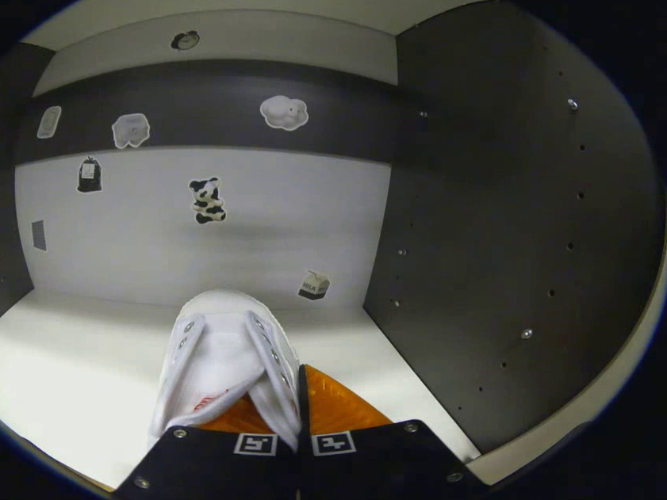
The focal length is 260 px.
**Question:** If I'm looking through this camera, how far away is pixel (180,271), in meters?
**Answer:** Estimated at 0.254 m.

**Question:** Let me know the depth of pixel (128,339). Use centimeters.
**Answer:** The depth is 19.0 cm.

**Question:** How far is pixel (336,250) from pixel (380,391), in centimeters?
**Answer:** Best guess: 19.0 cm.

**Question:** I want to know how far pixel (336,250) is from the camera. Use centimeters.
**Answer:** That's 31.0 cm.

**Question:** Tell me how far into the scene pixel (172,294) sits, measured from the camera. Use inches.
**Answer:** Pixel (172,294) sits about 10.3 in away.

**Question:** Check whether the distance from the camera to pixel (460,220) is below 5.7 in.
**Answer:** No.

